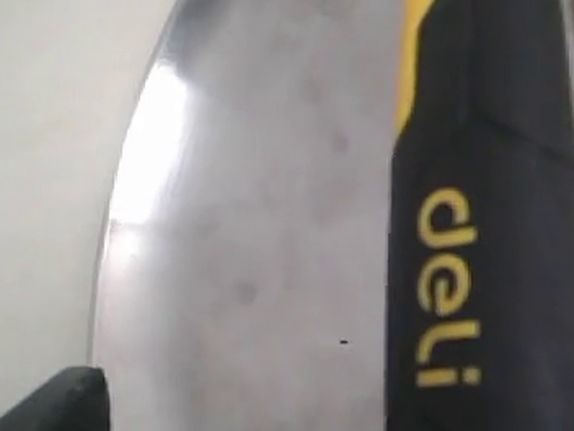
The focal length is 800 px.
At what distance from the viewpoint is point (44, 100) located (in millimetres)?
331

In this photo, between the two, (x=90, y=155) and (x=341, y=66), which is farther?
(x=90, y=155)

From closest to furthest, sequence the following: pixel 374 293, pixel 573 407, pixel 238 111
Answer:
1. pixel 573 407
2. pixel 374 293
3. pixel 238 111

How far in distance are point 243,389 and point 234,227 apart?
0.043 meters

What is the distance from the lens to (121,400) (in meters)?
0.233

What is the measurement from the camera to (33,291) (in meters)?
0.301

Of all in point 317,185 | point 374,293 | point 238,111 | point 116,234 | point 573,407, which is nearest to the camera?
point 573,407

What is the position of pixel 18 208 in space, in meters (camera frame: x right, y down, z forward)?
(-0.106, -0.003, 0.326)

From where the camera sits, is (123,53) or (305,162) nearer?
(305,162)

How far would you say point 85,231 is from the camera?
28.4 cm

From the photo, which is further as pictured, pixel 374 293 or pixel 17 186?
pixel 17 186

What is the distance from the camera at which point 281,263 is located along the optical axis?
20.1cm

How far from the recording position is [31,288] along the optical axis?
0.303m

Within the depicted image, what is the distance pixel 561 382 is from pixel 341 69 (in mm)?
126

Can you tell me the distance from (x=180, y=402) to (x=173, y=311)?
2.5 centimetres

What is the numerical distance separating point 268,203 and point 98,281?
0.075 metres

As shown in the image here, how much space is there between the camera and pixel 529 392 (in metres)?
0.085

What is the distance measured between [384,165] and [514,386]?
0.102 m

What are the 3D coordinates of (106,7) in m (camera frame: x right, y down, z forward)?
(-0.068, -0.079, 0.308)

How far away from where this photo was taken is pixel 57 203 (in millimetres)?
303

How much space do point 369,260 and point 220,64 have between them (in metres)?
0.087

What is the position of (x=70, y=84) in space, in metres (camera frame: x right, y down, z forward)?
(-0.083, -0.051, 0.316)

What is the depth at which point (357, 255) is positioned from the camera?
18.3 centimetres
